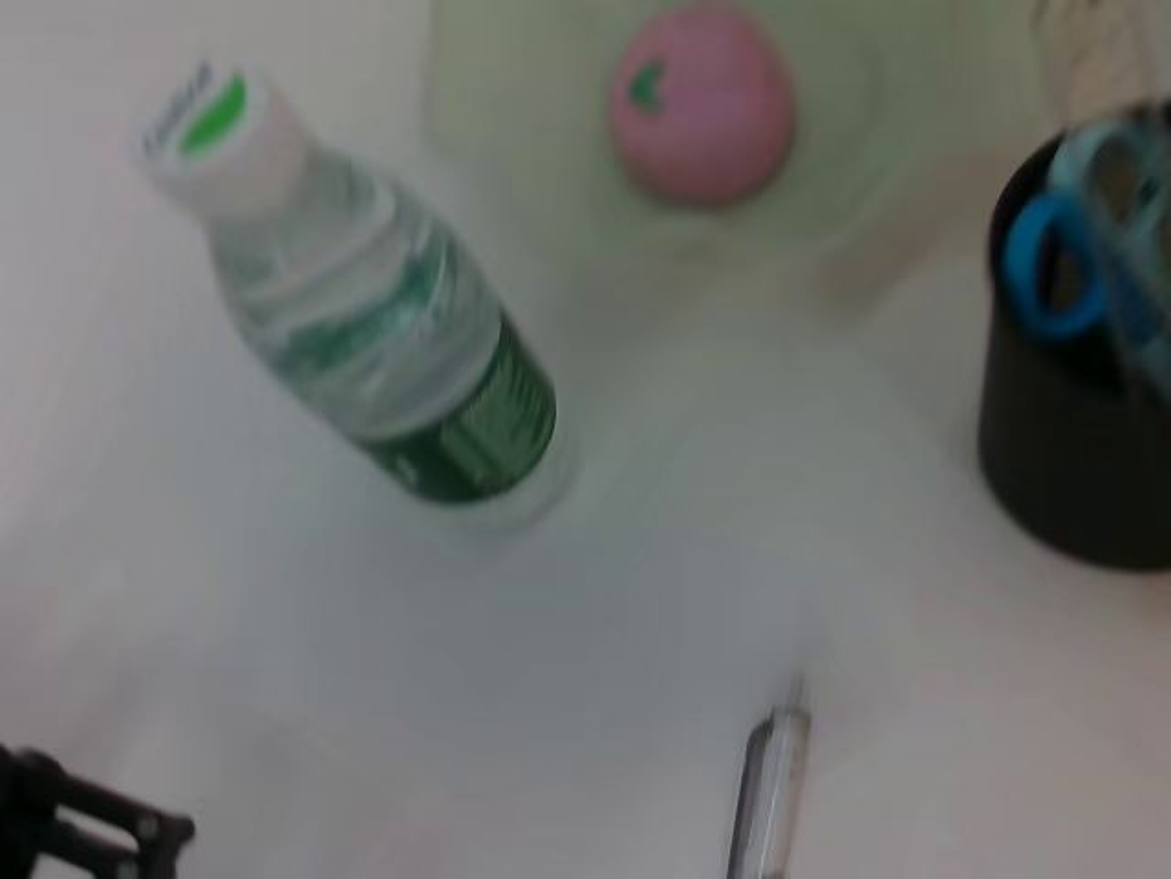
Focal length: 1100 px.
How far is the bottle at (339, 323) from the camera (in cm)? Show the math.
Physical span ~ 5.6 cm
Edges: (283, 384), (436, 219)
Apparent span = sqrt((436 - 283)**2 + (384 - 219)**2) = 225 px
Depth = focal length * physical span / apparent span = 1100 * 5.6 / 225 = 27.4 cm
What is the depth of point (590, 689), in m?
0.329
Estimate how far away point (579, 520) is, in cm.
35.4
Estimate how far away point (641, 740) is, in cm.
31.8
